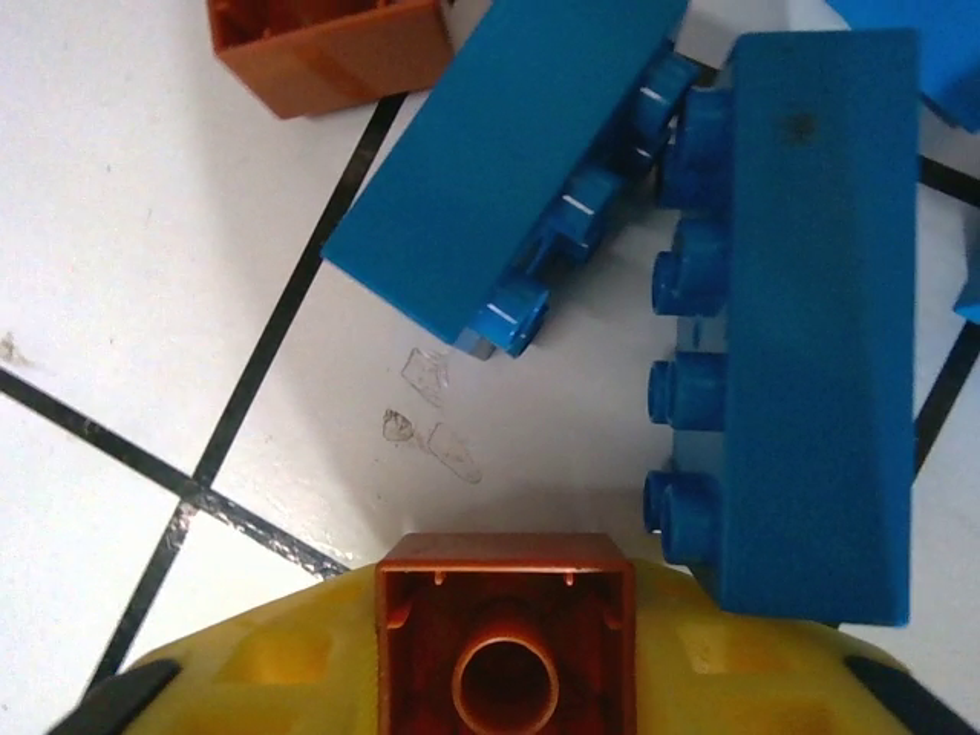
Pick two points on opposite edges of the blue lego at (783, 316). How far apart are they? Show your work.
Actual size ≈ 6.2 cm
Opposite edges: (774, 614), (792, 34)
Size in pixels = sqrt((792 - 774)^2 + (614 - 34)^2) = 580 px
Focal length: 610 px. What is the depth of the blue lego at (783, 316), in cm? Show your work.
Depth = focal length * actual size / size in pixels = 610 * 6.2 / 580 = 6.5 cm
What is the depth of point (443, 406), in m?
0.10
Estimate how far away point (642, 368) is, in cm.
9.6
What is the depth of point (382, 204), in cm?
7.0
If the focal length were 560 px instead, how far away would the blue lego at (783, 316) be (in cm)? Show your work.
Depth = focal length * actual size / size in pixels = 560 * 6.2 / 580 = 6.0 cm
